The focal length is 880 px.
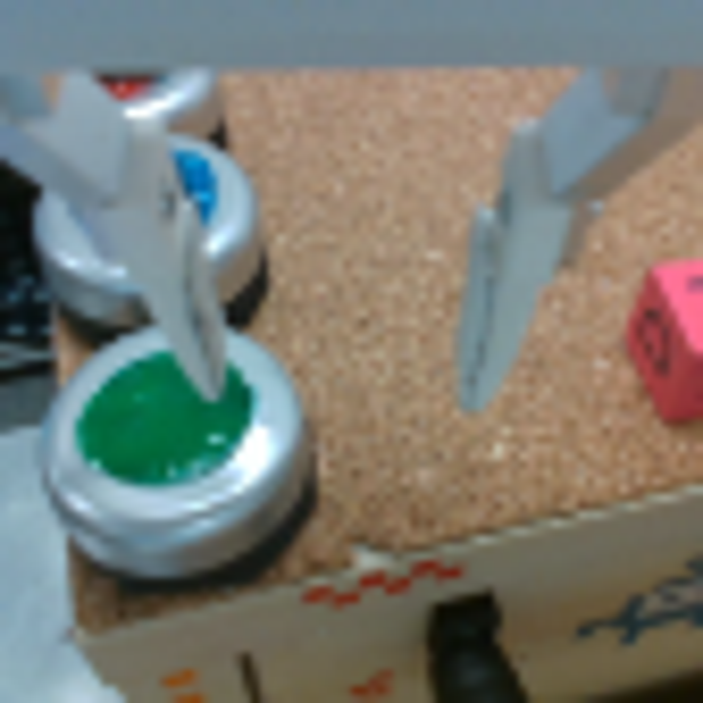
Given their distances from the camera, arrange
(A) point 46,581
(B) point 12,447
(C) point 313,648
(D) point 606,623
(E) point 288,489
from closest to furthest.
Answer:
1. (E) point 288,489
2. (C) point 313,648
3. (D) point 606,623
4. (A) point 46,581
5. (B) point 12,447

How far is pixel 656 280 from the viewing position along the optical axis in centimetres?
26.0

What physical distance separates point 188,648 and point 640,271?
0.194 meters

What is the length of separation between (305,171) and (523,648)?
0.205m

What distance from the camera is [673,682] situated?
0.442 m

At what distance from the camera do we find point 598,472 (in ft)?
0.855

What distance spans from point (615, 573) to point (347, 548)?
4.26 inches

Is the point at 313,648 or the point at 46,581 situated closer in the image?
the point at 313,648

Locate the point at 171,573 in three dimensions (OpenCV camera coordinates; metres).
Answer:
(-0.048, 0.056, 0.223)

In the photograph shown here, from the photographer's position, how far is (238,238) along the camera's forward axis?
273 millimetres

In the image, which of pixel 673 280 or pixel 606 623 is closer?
pixel 673 280

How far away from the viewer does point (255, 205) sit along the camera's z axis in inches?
11.12

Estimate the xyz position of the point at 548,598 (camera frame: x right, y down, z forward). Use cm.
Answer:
(6.5, 8.5, 30.6)

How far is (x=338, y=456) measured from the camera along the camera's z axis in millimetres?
265

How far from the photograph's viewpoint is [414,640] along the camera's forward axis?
12.03 inches

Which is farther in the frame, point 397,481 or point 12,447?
point 12,447

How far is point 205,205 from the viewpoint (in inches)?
10.79

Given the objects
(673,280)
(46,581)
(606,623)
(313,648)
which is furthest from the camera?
(46,581)

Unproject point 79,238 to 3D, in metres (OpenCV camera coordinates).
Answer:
(-0.084, -0.034, 0.266)

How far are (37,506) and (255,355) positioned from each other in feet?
1.890

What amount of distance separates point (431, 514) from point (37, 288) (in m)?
1.642

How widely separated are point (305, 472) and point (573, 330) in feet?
0.359

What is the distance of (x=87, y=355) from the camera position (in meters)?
0.289
